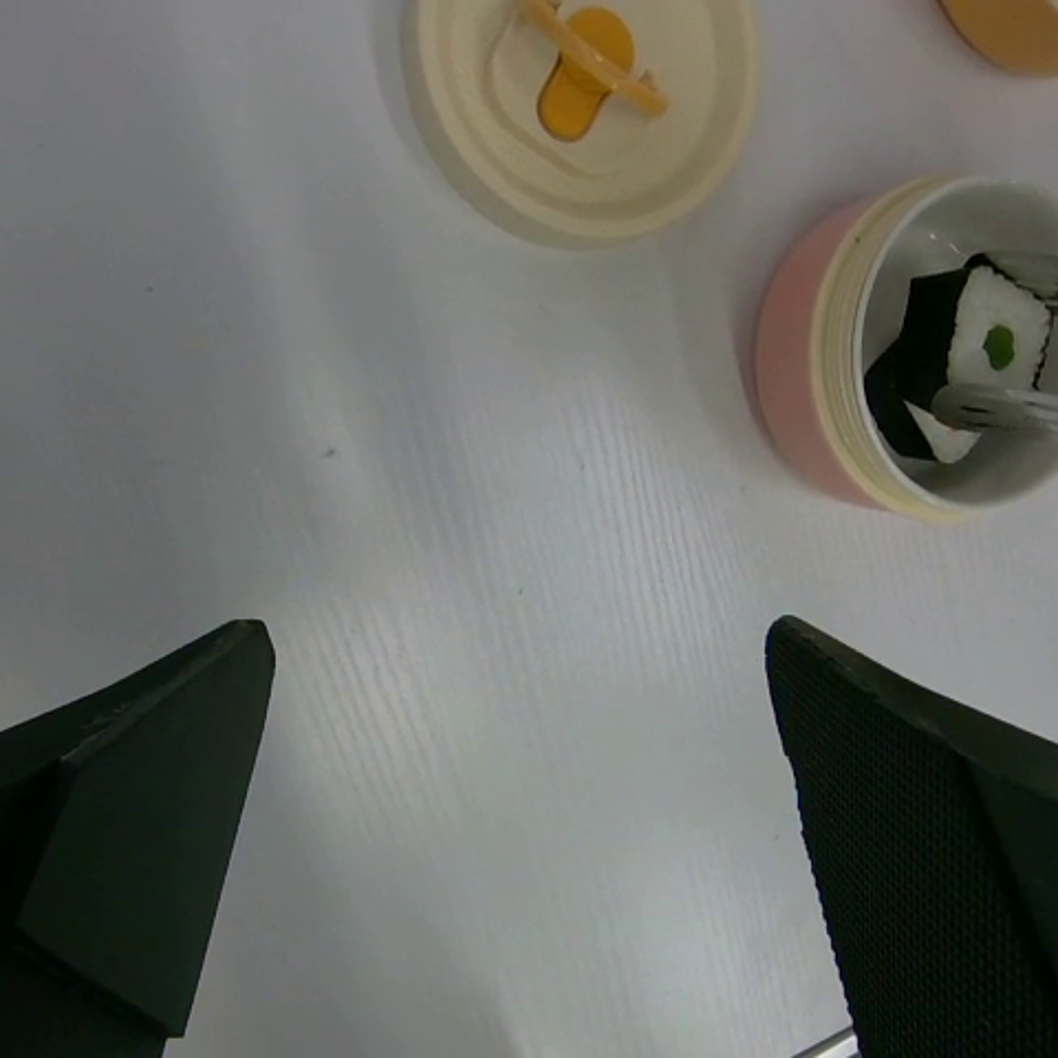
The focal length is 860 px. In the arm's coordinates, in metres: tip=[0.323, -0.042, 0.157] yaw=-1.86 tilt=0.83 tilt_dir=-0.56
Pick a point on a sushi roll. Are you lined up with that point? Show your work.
Sushi roll: pixel (975, 329)
Where the gripper would land if lowered vertically: (393, 556)
Gap right in the picture ≈ 0.172 m
Gap up in the picture ≈ 0.071 m
Picture right, in the arm's axes = (cos(yaw), sin(yaw)) = (cos(-1.86), sin(-1.86)) = (-0.285, -0.958)
Picture up, in the arm's axes = (-sin(yaw), cos(yaw)) = (0.958, -0.285)
Move = gap right × picture right + gap up × picture up = 0.172 × (-0.285, -0.958) + 0.071 × (0.958, -0.285) = (0.019, -0.185) m
Goal = tip + move = (0.323, -0.042) + (0.019, -0.185) = (0.342, -0.227) m
Distance to move = √(0.019² + (-0.185)²) = 0.186 m
Lined up (within 0.02 m)? 0.186 ≥ 0.02, so no
